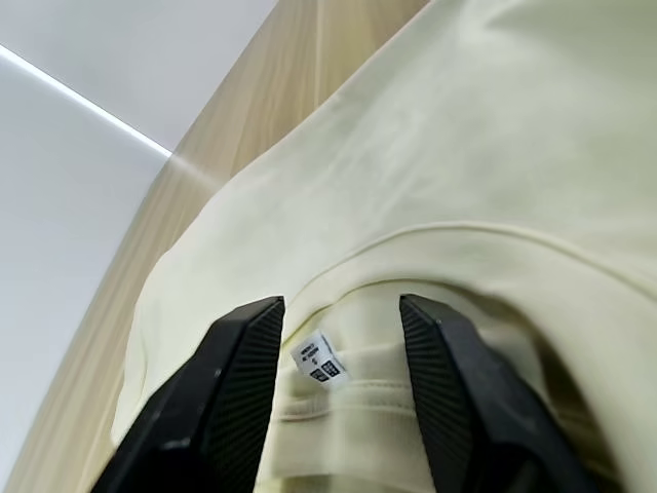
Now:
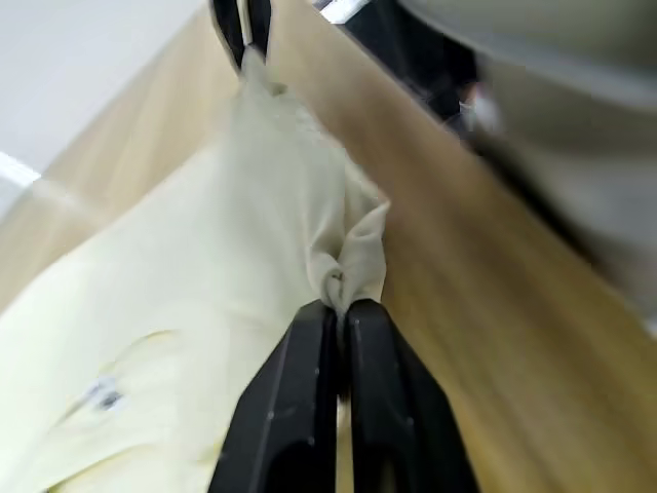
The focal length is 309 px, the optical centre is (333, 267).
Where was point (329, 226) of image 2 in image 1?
moved
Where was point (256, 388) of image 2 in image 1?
on the gripper
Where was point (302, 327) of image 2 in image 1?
on the gripper
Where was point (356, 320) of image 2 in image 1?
on the gripper
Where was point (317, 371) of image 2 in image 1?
on the gripper
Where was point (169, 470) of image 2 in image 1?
out of view
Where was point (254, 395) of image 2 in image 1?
on the gripper
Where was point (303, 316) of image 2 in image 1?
on the gripper
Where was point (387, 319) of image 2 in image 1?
on the gripper
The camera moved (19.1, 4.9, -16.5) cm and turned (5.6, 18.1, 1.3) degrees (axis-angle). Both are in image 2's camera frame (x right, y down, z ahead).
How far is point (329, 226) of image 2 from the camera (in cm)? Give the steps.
Same point in image 1: it moved, so can't triangulate
Depth ≈ 10.7 cm
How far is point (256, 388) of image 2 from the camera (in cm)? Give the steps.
Same point in image 1: it moves with the camera, so can't triangulate
Depth ≈ 6.3 cm
